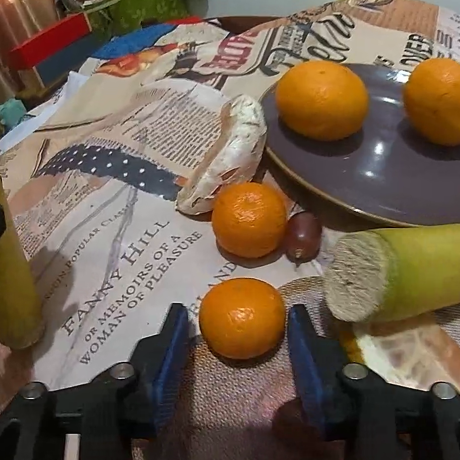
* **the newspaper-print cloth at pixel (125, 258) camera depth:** 15.5 cm
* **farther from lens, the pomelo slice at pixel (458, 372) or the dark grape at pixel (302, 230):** The dark grape
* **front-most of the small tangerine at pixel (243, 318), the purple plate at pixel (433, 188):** The small tangerine
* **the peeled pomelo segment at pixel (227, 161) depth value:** 15.6 cm
